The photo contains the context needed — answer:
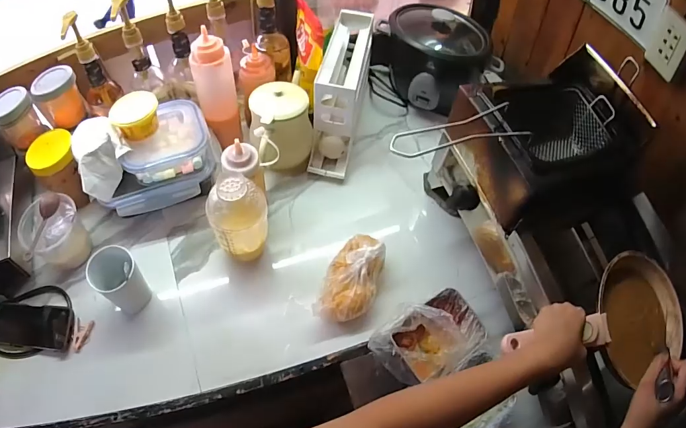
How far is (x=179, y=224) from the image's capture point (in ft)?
2.264

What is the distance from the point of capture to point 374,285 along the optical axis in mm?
616

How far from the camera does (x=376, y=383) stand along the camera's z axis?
0.579m

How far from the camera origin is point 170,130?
2.176 feet

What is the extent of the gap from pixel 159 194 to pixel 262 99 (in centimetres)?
23.8

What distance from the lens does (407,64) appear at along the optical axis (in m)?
0.822

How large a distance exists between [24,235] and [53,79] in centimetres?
29.6

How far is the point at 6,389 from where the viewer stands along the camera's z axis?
45.8 cm

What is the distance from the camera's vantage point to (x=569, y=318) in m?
0.418

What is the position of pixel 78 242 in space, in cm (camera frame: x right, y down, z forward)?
(-43.5, 4.6, 57.6)

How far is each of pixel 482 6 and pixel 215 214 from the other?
888 millimetres

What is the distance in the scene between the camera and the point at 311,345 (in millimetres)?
594

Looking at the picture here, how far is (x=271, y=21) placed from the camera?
0.710 metres

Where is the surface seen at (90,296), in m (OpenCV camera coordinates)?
(-0.417, 0.140, 0.579)

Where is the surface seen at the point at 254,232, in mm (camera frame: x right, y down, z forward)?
(-128, 27, 583)

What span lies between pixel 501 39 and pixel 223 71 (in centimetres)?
73.4
